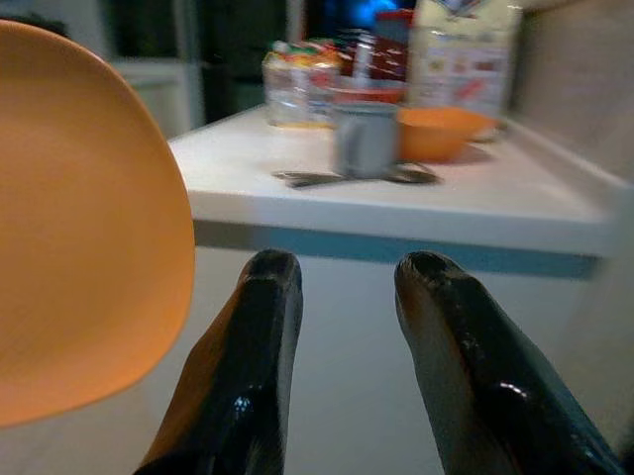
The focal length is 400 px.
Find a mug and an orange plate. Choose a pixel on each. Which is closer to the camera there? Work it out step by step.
Mug: pixel (367, 129), depth ~ 43.3 cm
Orange plate: pixel (57, 188), depth ~ 27.2 cm
Depths: 27.2 < 43.3
Closer to the camera: orange plate
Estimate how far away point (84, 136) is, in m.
0.28
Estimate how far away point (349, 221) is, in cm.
38.2
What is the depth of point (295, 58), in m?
0.75
